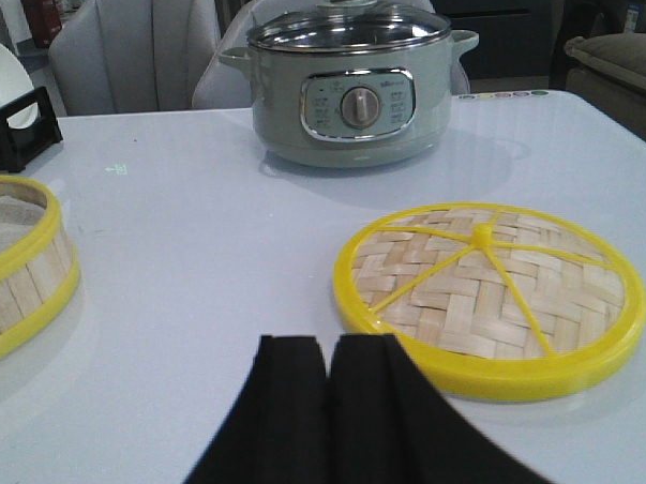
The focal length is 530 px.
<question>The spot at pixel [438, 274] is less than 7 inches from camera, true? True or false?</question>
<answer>False</answer>
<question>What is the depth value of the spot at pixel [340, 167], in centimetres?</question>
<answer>59.7 centimetres</answer>
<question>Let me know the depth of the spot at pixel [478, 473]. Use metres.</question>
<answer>0.069 metres</answer>
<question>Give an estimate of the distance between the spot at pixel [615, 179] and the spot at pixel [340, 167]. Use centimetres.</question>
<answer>29.3 centimetres</answer>
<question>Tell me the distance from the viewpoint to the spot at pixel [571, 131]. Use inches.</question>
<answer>27.2 inches</answer>
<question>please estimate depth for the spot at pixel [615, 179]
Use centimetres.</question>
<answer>56.3 centimetres</answer>
